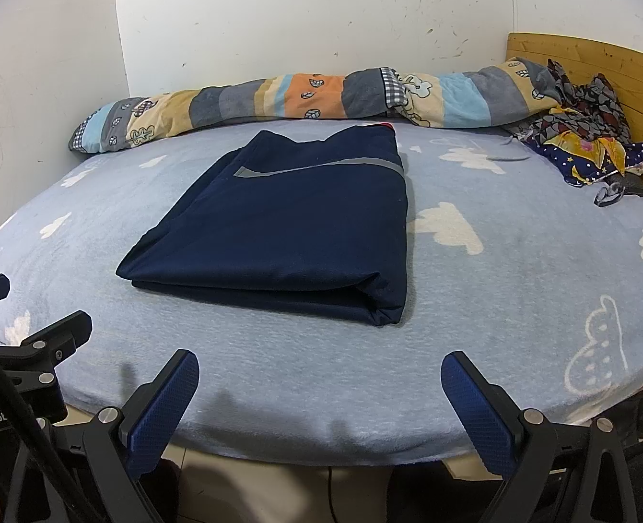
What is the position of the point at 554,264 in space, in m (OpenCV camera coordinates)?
(0.264, 0.003, 0.257)

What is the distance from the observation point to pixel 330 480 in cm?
40.4

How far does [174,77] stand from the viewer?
113.9cm

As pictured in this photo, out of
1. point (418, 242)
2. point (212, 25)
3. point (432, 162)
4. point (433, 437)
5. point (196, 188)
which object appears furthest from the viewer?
point (212, 25)

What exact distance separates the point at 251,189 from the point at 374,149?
0.581ft

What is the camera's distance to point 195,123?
81.3 centimetres

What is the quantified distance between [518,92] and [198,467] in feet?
3.836

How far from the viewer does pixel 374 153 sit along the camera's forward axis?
36.4cm

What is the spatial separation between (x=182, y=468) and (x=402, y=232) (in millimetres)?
562

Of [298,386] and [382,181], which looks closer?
[298,386]

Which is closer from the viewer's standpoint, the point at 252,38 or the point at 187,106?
the point at 187,106

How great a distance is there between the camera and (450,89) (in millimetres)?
694

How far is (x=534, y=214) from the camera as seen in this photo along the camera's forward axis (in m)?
0.336

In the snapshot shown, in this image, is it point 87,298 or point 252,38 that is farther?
point 252,38

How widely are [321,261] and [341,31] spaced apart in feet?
4.319

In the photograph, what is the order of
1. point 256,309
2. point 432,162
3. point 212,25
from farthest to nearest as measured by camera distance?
1. point 212,25
2. point 432,162
3. point 256,309

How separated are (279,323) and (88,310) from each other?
230mm

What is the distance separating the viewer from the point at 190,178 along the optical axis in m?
0.498

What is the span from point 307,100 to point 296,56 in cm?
60.3

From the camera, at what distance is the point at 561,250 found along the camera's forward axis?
0.274 m

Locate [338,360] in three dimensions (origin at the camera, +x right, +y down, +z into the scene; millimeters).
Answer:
(13, 74, 211)

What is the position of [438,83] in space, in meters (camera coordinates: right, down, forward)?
(0.347, -0.529, 0.707)

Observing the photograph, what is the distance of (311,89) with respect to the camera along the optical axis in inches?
29.54
